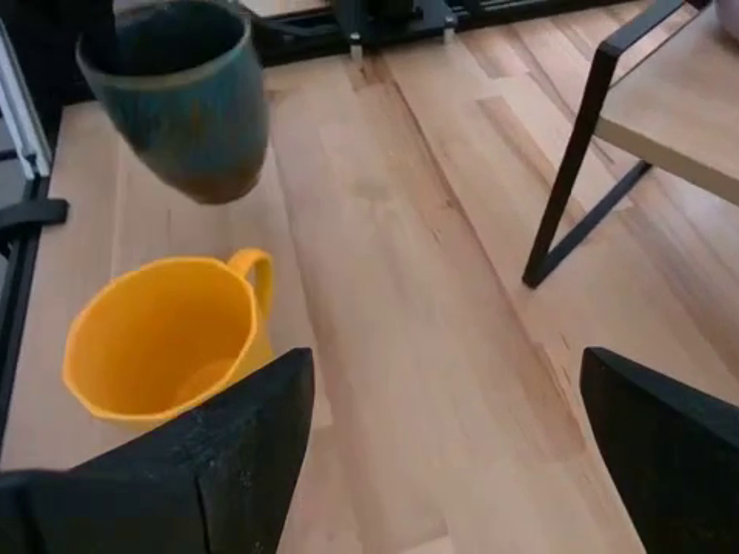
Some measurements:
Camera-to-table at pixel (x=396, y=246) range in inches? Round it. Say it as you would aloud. Fifteen inches.
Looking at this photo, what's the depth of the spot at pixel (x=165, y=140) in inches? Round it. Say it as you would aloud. Twelve inches.
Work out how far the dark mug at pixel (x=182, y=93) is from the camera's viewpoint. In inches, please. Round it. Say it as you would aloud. Eleven inches.
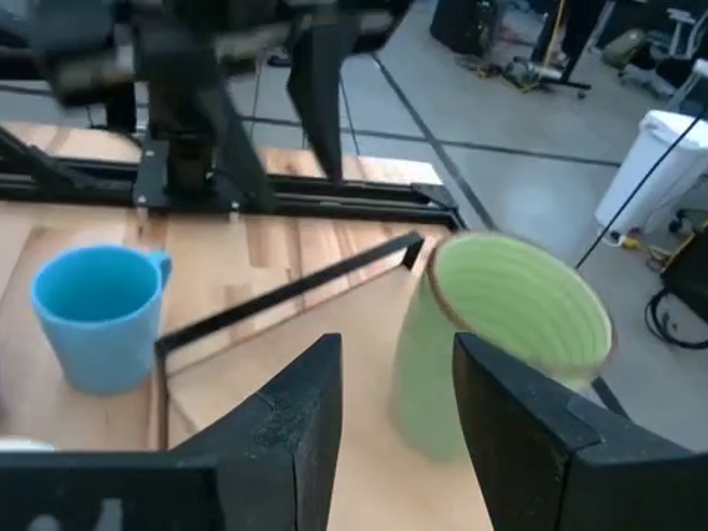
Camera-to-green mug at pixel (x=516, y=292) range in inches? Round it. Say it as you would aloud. Ten inches.
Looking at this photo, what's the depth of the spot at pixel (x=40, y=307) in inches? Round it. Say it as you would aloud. Thirteen inches.
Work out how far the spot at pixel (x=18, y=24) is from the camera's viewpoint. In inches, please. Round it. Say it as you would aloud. Twenty-seven inches.
